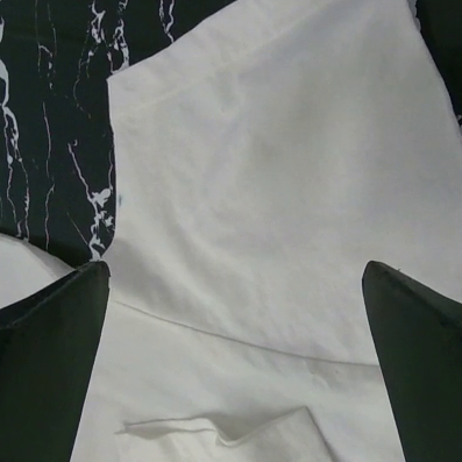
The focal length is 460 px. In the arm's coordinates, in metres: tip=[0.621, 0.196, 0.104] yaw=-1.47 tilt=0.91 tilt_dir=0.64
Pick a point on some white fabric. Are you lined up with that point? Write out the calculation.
White fabric: at (290, 148)
Spot straight below the gripper: (333, 232)
Offset right in the picture ≈ -0.022 m
Offset up in the picture ≈ 0.039 m
Picture right, in the arm's axes = (cos(yaw), sin(yaw)) = (cos(-1.47), sin(-1.47)) = (0.101, -0.995)
Picture up, in the arm's axes = (-sin(yaw), cos(yaw)) = (0.995, 0.101)
Move = offset right · picture right + offset up · picture up = -0.022 · (0.101, -0.995) + 0.039 · (0.995, 0.101) = (0.037, 0.026) m
New position = tip + move = (0.621, 0.196) + (0.037, 0.026) = (0.658, 0.222) m
Length of the move = √(0.037² + 0.026²) = 0.045 m
Lined up (within 0.02 m)? 0.045 ≥ 0.02, so no
